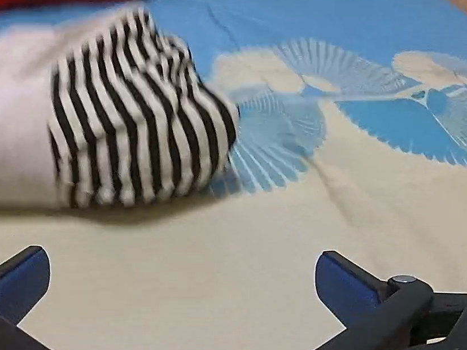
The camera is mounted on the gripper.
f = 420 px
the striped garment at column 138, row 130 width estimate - 13.5cm
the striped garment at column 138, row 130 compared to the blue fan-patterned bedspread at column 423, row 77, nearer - The striped garment
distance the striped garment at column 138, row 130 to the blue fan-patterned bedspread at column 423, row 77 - 47.1cm
